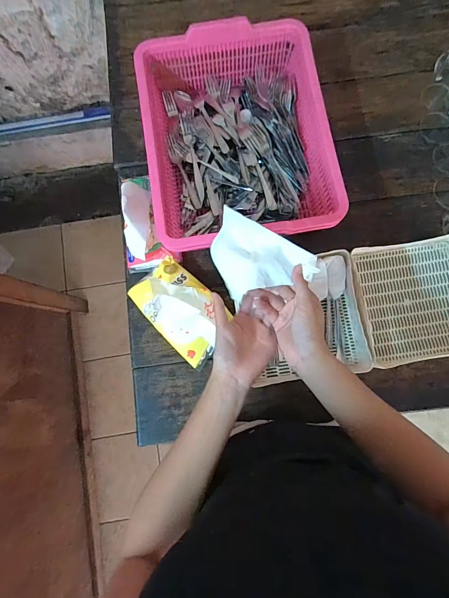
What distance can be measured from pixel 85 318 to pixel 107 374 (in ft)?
0.80

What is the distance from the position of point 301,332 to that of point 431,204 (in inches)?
18.62

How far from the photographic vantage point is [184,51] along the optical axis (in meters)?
0.57

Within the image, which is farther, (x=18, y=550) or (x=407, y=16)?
(x=18, y=550)

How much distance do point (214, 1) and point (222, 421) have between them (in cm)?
88.7

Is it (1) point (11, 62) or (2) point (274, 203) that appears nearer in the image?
(2) point (274, 203)

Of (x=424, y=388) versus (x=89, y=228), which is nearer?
(x=424, y=388)

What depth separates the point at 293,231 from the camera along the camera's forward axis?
504 millimetres

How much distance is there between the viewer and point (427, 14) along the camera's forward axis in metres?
0.68

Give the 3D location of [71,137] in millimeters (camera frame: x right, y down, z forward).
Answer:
(-592, -625, 1247)

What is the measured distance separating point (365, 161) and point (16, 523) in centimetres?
111.8

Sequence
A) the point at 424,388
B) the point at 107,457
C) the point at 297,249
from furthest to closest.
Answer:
the point at 107,457 → the point at 424,388 → the point at 297,249

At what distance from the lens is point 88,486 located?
1.10 meters

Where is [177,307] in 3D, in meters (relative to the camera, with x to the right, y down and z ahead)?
(-0.081, 0.015, 0.563)

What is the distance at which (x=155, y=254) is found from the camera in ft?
2.04

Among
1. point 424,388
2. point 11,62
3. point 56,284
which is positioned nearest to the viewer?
point 424,388

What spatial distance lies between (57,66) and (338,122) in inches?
37.42

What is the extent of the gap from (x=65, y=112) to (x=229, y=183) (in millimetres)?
1008

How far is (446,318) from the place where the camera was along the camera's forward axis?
590 millimetres

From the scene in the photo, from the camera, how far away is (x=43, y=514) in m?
0.85

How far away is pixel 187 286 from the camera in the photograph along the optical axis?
0.59 metres

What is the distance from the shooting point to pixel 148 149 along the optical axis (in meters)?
0.54

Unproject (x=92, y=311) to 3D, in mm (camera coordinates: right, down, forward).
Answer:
(-540, 52, 1332)
